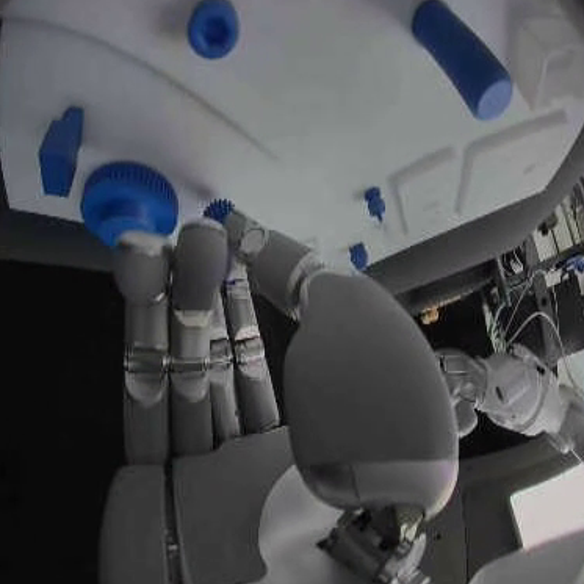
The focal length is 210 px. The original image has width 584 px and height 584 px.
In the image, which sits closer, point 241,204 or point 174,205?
point 174,205

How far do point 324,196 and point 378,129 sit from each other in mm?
58

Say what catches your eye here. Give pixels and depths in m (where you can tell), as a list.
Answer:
- blue block (60,149)
- large blue gear (129,198): 0.086 m
- small blue gear (218,210)
- round blue knob (213,25)

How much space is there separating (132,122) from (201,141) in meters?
0.034

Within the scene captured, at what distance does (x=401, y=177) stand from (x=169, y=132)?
150 millimetres

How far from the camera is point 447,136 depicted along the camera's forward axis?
0.344ft

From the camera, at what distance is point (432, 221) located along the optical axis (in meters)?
0.209

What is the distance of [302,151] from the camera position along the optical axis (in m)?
0.108

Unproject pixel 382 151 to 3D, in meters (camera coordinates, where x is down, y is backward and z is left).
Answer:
(-0.071, -0.116, -0.058)

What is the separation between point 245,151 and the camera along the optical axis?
0.101 meters

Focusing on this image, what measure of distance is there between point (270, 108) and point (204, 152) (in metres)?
0.039

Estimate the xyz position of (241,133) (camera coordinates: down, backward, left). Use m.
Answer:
(-0.063, -0.091, 0.024)

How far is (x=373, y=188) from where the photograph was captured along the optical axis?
0.491 ft

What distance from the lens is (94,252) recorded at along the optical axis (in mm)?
134

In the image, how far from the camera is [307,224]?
0.598 feet

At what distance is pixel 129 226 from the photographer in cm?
9.1

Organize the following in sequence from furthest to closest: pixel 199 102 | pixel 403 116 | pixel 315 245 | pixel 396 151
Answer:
1. pixel 315 245
2. pixel 396 151
3. pixel 403 116
4. pixel 199 102

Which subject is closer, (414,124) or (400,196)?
(414,124)
